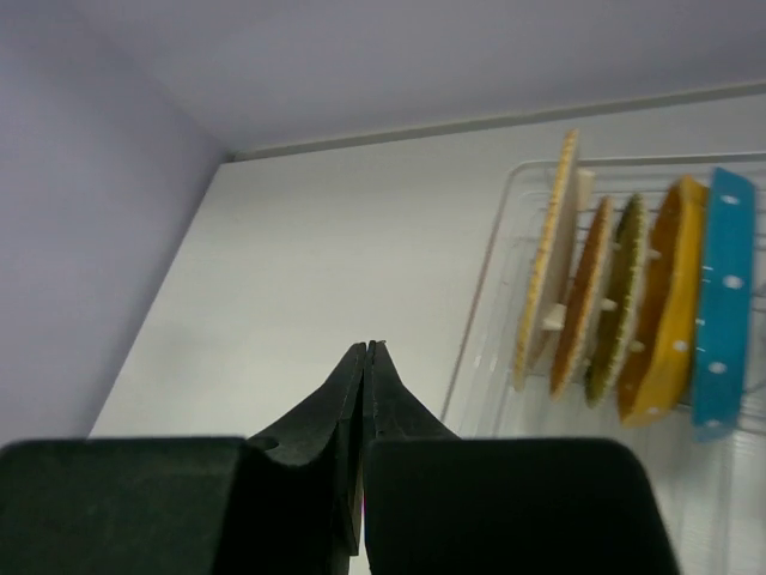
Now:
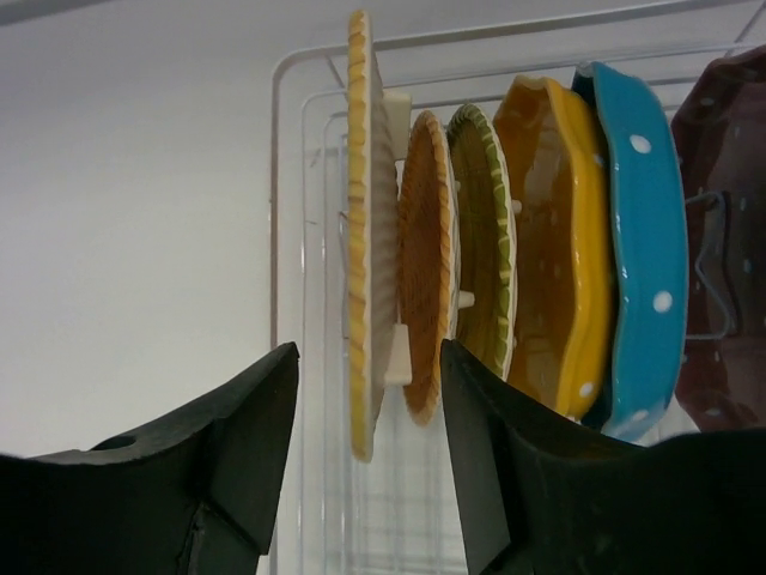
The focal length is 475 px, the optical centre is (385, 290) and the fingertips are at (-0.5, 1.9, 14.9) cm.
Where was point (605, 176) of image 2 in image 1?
[704, 214]
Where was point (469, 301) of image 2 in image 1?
[609, 306]
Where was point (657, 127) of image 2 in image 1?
[748, 196]
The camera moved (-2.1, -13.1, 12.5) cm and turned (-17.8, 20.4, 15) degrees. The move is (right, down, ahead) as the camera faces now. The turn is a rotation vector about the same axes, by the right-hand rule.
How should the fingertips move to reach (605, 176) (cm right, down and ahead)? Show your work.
Match in image 1: (704, 214)
Lens distortion: small
Corrected for the turn = (704, 214) rotated by (17.8, -20.4, -15) degrees = (476, 15)
Disparity in y = 15 - 176 = -161 px
Pixels from centre = 15 - 290 = -275 px
Depth = (focal length * move down - pixels from centre * move ahead) / disparity = (475 * (-13.1) - (-275) * 12.5) / (-161) = (-6222.5 - (-3437.5)) / (-161) = -2785 / (-161) = 17.3 cm
Right of the camera = (x - centre x) * depth / focal length = (605 - 385) * 17.3 / 475 = 8.0 cm
Down from the camera = (y - centre y) * depth / focal length = (176 - 290) * 17.3 / 475 = -4.2 cm
Offset = (right, down, depth) - fingertips = (8.0, -4.2, 17.3) - (-0.5, 1.9, 14.9) = (8.5, -6.1, 2.4) cm
Would the fingertips close on that exact spot? no
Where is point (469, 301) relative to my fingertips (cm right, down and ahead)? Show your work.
Match in image 1: (609, 306)
Lens distortion: small
Corrected for the turn = (609, 306) rotated by (17.8, -20.4, -15) degrees = (410, 125)
Disparity in y = 125 - 301 = -176 px
Pixels from centre = 125 - 290 = -165 px
Depth = (focal length * move down - pixels from centre * move ahead) / disparity = (475 * (-13.1) - (-165) * 12.5) / (-176) = (-6222.5 - (-2062.5)) / (-176) = -4160 / (-176) = 23.6 cm
Right of the camera = (x - centre x) * depth / focal length = (469 - 385) * 23.6 / 475 = 4.2 cm
Down from the camera = (y - centre y) * depth / focal length = (301 - 290) * 23.6 / 475 = 0.5 cm
Offset = (right, down, depth) - fingertips = (4.2, 0.5, 23.6) - (-0.5, 1.9, 14.9) = (4.7, -1.4, 8.7) cm
Would the fingertips close on that exact spot? no
